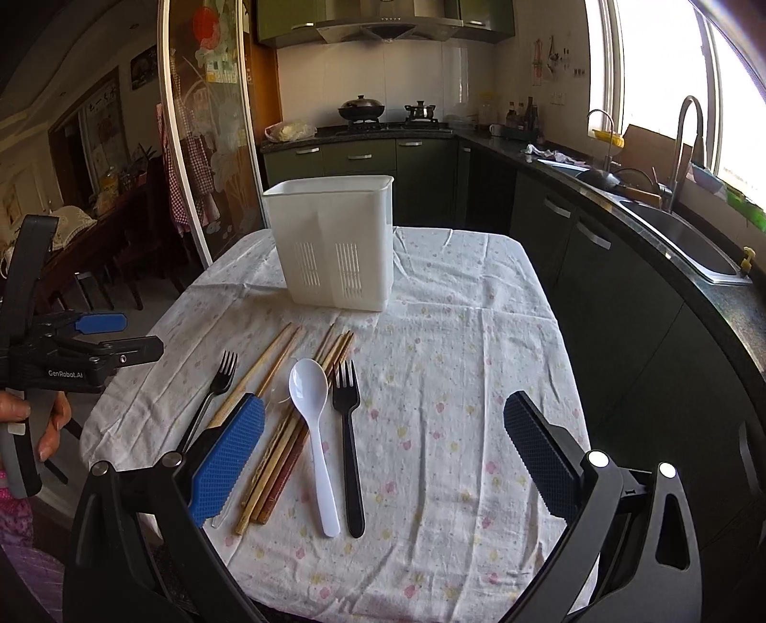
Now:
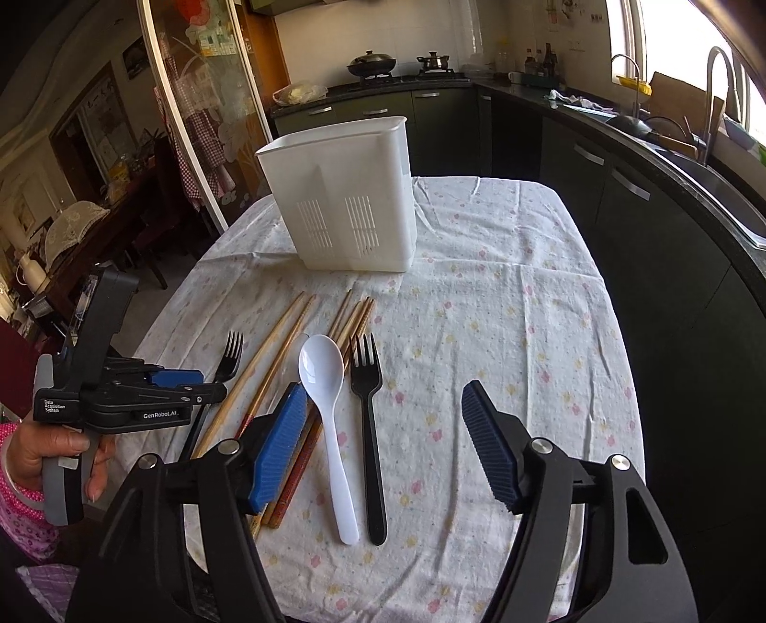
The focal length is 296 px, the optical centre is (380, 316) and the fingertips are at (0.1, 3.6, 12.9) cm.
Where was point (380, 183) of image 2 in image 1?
[368, 234]
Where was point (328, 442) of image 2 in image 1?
[314, 448]
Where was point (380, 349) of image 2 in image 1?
[359, 374]
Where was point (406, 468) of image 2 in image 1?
[381, 471]
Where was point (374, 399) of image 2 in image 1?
[353, 415]
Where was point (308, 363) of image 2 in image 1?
[297, 382]
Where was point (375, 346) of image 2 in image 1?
[354, 371]
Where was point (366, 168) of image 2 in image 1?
[357, 219]
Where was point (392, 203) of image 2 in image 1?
[376, 252]
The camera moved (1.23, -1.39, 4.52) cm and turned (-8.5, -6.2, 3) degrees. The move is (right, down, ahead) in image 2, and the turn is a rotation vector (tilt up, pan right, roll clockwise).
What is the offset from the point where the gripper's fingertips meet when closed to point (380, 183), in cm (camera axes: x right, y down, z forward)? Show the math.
Match in image 1: (368, 234)
Lens distortion: too large to triangulate
Estimated depth ≈ 23.9 cm
Right of the camera ≈ 0.1 cm
Down from the camera ≈ -11.6 cm
From the fingertips = (right, down, depth) − fingertips = (0.1, -11.6, 23.9) − (0.1, 3.6, 12.9) = (0.0, -15.2, 11.0) cm
Between the fingers? no
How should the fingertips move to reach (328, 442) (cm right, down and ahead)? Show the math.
Match in image 1: (314, 448)
Lens distortion: too large to triangulate
Estimated depth ≈ 19.5 cm
Right of the camera ≈ -3.7 cm
Down from the camera ≈ 8.9 cm
From the fingertips = (right, down, depth) − fingertips = (-3.7, 8.9, 19.5) − (0.1, 3.6, 12.9) = (-3.8, 5.3, 6.6) cm
Between the fingers? no
